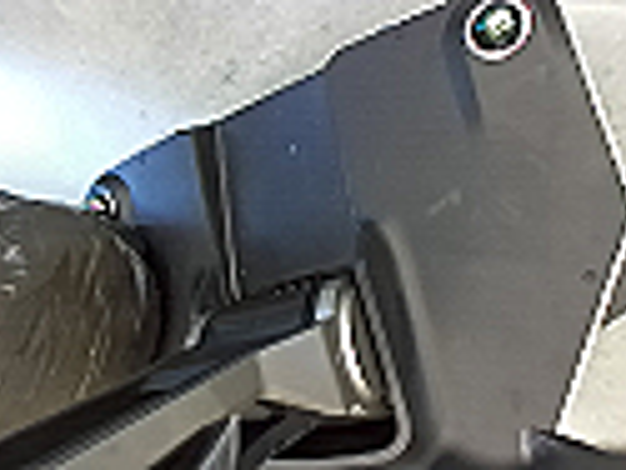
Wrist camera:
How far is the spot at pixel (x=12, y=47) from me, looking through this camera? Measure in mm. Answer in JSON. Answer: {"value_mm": 1077}
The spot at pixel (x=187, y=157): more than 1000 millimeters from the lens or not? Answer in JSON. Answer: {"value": false}
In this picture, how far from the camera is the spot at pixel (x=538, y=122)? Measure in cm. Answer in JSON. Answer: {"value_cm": 40.2}
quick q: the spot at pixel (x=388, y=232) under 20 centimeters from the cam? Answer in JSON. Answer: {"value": false}
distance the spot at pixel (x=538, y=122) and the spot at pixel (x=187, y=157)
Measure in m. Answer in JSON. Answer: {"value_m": 0.406}
